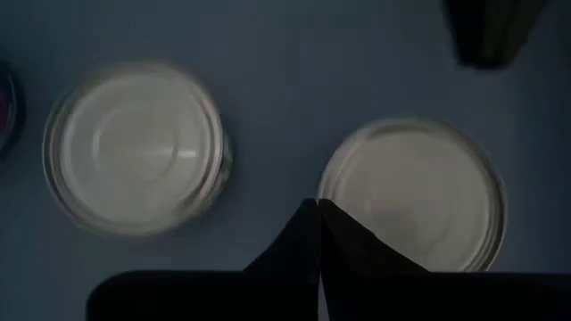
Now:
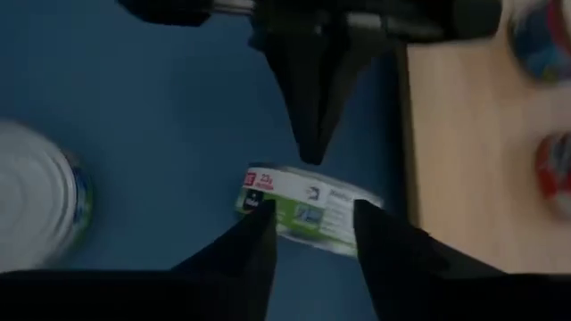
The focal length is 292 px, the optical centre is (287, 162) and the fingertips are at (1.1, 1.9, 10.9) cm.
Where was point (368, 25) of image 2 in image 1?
out of view
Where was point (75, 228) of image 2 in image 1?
[221, 178]
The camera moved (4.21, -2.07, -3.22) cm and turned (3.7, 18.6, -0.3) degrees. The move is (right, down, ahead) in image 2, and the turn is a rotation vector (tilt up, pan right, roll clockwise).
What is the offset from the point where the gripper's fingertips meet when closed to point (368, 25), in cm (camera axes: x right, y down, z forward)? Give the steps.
Match in image 1: out of view, so can't triangulate
Estimated depth: about 14.3 cm
Right of the camera = (x - centre x) * depth / focal length = (368 - 287) * 14.3 / 292 = 4.0 cm
Down from the camera = (y - centre y) * depth / focal length = (25 - 162) * 14.3 / 292 = -6.7 cm
From the fingertips = (right, down, depth) - fingertips = (4.0, -6.7, 14.3) - (1.1, 1.9, 10.9) = (2.9, -8.6, 3.4) cm
Is that point where the fingertips would close? no
